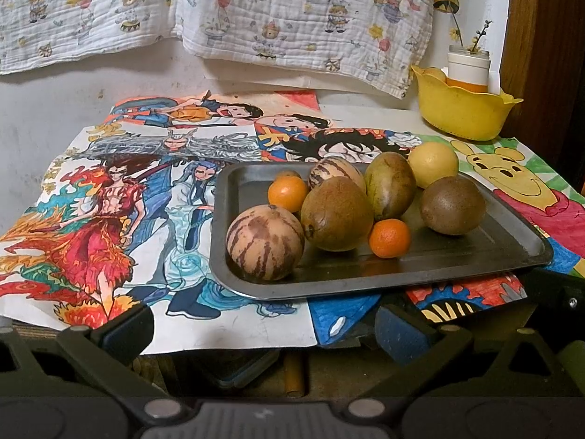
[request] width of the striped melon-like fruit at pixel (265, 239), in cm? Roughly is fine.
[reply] 5 cm
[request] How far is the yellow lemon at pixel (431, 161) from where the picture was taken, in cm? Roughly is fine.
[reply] 34 cm
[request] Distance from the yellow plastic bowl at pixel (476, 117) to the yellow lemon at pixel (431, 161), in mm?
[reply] 249 mm
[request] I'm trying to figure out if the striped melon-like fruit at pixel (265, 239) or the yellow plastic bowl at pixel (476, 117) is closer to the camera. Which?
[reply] the striped melon-like fruit
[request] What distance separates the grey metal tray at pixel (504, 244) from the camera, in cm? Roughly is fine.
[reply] 27 cm
